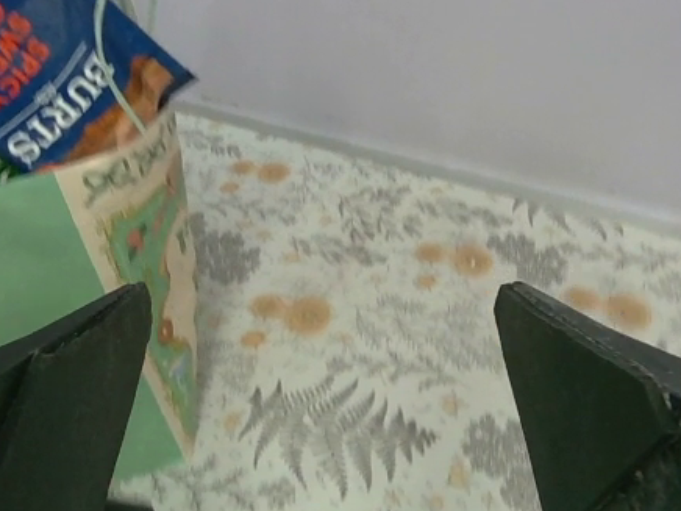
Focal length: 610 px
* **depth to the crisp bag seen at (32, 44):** 361 millimeters.
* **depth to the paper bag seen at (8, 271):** 333 millimeters.
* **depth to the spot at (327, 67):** 709 millimeters.
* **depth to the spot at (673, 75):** 542 millimeters.
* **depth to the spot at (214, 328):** 570 millimeters.
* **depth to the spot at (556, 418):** 114 millimeters.
